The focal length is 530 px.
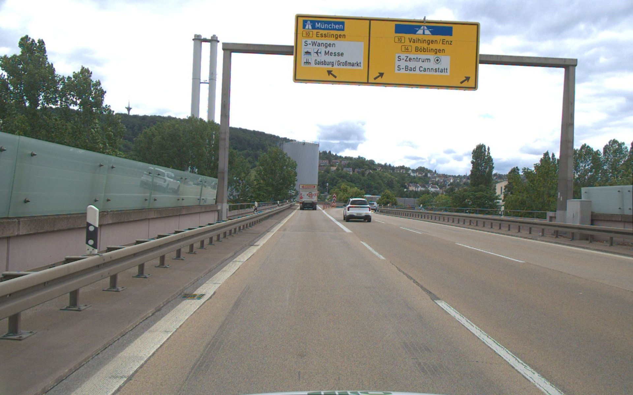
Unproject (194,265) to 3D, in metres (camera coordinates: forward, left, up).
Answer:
(11.20, 2.69, -1.43)

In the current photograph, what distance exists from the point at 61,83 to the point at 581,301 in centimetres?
2673

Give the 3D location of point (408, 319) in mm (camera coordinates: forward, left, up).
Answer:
(6804, -1108, -1529)

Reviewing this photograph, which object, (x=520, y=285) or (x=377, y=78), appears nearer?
(x=520, y=285)

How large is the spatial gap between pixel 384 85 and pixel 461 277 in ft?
45.3

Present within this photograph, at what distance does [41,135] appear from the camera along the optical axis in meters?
25.5

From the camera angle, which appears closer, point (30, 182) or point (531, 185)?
point (30, 182)

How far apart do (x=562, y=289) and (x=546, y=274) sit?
79.4 inches

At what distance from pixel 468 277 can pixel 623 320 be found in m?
3.81

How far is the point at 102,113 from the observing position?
2643 centimetres

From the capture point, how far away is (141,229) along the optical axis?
39.7 feet

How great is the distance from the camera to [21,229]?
6770 millimetres

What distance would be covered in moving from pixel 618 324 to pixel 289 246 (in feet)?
39.4

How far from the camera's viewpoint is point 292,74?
75.1 feet

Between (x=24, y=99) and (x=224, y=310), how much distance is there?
73.9 feet

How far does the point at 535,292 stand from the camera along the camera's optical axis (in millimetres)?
8874

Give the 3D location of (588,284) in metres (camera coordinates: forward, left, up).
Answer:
(9.79, -4.92, -1.58)

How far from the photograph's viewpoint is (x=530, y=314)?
7.11 metres

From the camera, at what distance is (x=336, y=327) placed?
632cm

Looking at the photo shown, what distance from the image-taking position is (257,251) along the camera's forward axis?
604 inches

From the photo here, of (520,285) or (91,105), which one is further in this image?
(91,105)

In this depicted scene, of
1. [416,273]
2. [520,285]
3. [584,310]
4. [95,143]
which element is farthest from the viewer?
[95,143]

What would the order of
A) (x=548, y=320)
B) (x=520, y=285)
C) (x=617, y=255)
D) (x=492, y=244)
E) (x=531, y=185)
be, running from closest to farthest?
(x=548, y=320) < (x=520, y=285) < (x=617, y=255) < (x=492, y=244) < (x=531, y=185)
